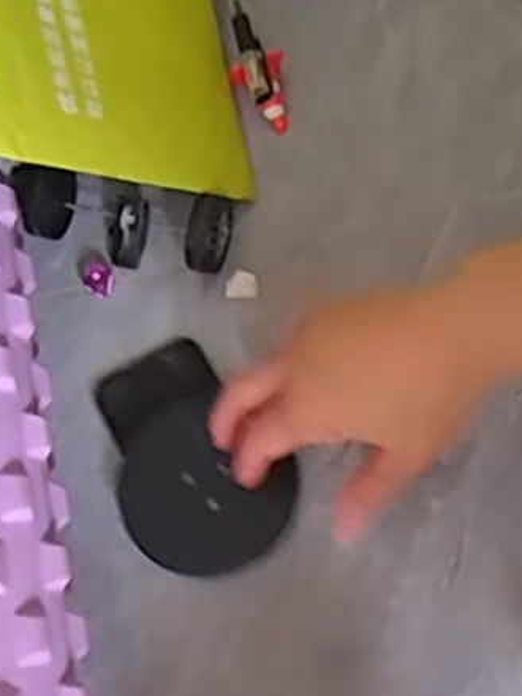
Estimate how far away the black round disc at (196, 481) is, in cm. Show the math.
Opposite edges: (130, 442), (275, 548)
Real span ≈ 9.2 cm
Apparent span = √((275 - 130)² + (548 - 442)²) = 180 px
Focal length ≈ 980 px
Distance = focal length · real span / apparent span = 980 · 9.2 / 180 = 50.1 cm
